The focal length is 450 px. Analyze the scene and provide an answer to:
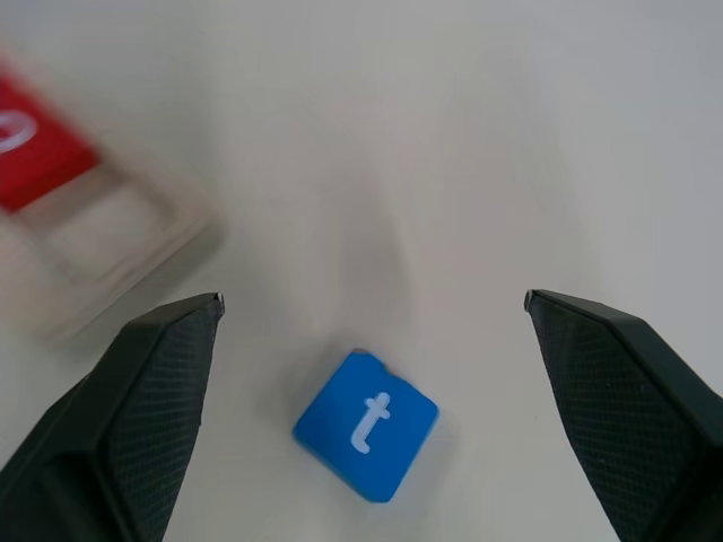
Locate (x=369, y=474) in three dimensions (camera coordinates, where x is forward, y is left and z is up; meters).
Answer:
(0.123, -0.004, -0.057)

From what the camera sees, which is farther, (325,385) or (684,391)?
(325,385)

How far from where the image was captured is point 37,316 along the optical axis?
0.412 feet

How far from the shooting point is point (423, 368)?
0.15 metres

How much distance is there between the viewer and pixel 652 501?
6.2 centimetres

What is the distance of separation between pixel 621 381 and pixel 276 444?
9.1cm

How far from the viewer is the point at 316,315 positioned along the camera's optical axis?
0.15 meters

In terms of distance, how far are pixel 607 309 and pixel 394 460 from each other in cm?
7.4

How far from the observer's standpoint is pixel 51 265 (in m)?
0.13

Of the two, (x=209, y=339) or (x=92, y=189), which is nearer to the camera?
(x=209, y=339)

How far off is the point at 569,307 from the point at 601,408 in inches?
0.79

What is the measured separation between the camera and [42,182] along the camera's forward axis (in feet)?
0.46

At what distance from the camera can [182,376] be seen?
7.8cm

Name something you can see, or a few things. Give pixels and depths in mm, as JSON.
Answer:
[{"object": "tile", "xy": [367, 425], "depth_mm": 129}]

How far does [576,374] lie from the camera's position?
3.17 inches

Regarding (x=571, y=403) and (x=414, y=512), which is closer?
(x=571, y=403)

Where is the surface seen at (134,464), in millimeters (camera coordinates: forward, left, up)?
(62, 31, -27)

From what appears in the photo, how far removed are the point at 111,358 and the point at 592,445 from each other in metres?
0.08
